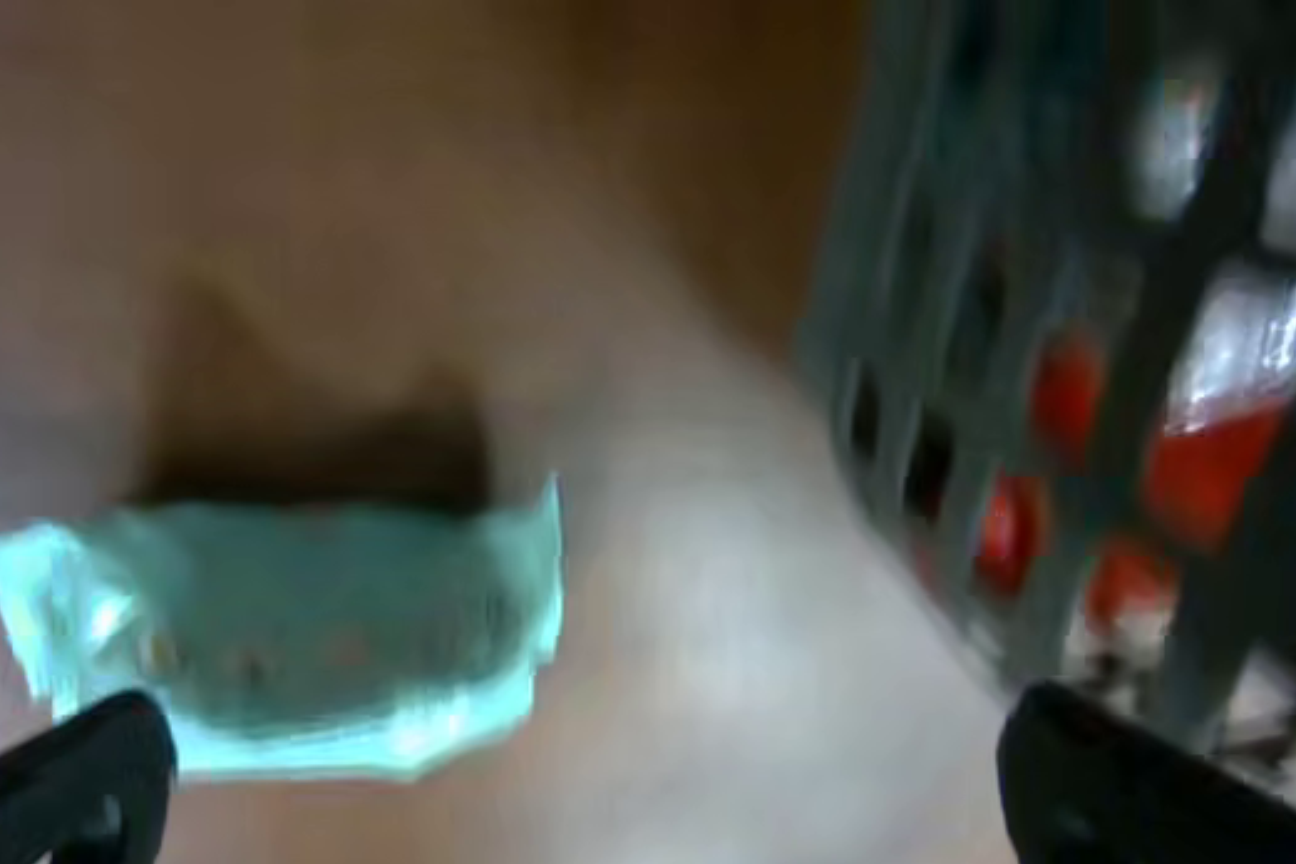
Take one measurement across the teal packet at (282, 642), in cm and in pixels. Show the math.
True span: about 10.7 cm
Endpoints: (18, 660), (558, 624)
Span in the image = sqrt((558 - 18)^2 + (660 - 624)^2) = 541 px
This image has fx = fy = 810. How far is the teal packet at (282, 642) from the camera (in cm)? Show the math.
Distance = focal length * true span / span in the image = 810 * 10.7 / 541 = 16.0 cm
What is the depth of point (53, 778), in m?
0.069
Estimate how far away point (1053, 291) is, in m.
0.129
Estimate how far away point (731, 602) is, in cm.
25.5
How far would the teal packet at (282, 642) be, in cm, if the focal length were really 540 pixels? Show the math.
Distance = focal length * true span / span in the image = 540 * 10.7 / 541 = 10.7 cm
